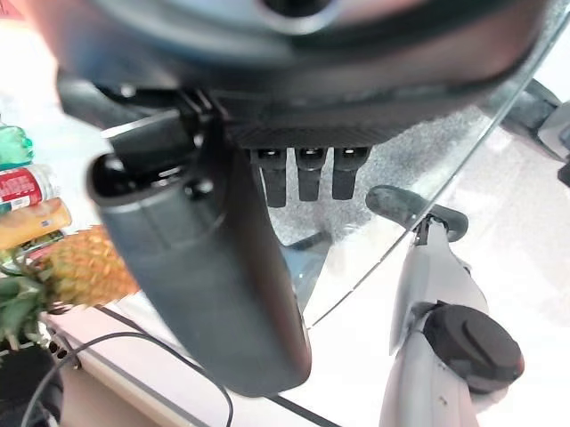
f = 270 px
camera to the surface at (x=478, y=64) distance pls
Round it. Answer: 4 centimetres
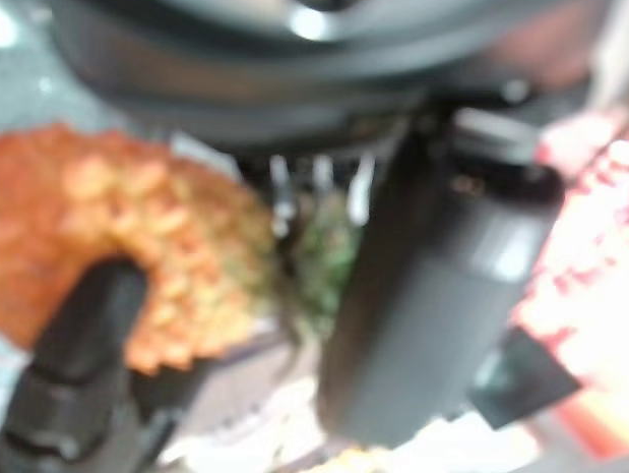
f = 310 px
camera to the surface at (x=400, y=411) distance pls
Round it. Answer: 6 centimetres
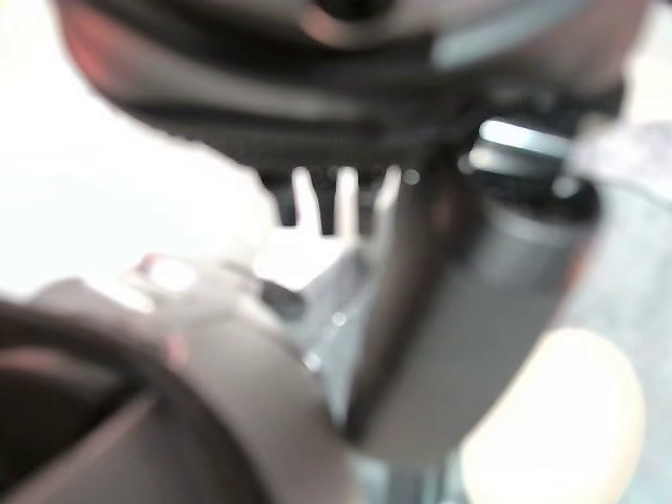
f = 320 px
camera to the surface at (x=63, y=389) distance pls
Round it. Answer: 7 centimetres
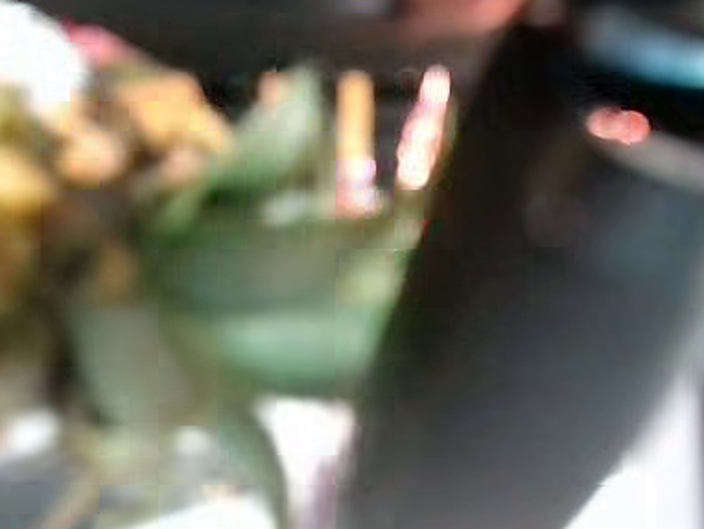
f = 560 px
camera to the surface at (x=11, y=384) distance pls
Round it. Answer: 12 centimetres
